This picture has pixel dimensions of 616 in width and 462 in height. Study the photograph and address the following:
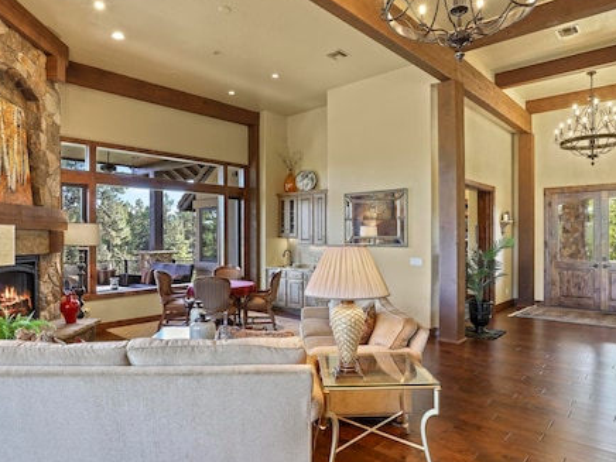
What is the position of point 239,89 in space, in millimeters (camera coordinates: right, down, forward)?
(-1157, -2378, 7169)

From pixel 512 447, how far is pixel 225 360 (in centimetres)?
206

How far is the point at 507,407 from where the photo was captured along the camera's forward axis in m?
3.52

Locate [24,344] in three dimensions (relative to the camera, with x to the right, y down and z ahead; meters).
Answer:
(-1.56, 0.62, 2.33)

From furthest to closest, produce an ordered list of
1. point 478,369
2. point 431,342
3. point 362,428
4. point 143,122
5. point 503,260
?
point 503,260 > point 143,122 > point 431,342 > point 478,369 > point 362,428

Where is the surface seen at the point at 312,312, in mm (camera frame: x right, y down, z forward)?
(54, 927, 4776)

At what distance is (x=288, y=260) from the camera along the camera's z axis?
8.34m

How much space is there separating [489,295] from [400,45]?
16.6ft

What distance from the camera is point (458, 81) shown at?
226 inches

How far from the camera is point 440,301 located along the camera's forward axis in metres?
5.77

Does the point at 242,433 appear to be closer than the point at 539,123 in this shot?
Yes

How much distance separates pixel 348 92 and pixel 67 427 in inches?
236

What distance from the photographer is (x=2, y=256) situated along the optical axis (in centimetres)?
281

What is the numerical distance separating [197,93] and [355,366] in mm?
6158

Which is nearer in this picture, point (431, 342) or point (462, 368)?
point (462, 368)

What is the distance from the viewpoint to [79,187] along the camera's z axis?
6.40m

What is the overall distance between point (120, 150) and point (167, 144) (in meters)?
0.79

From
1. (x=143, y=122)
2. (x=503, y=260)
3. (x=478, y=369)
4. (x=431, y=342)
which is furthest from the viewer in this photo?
(x=503, y=260)

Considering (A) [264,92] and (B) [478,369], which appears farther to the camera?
(A) [264,92]

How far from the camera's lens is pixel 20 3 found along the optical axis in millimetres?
4428

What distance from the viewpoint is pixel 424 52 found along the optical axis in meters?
4.98

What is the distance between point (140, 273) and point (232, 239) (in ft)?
6.01

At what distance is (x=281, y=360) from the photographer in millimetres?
2318
